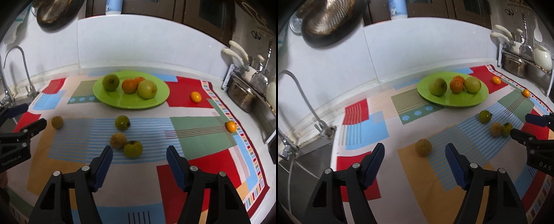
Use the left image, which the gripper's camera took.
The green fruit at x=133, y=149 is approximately 30 mm in width.
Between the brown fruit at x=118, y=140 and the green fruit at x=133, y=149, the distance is 27 mm.
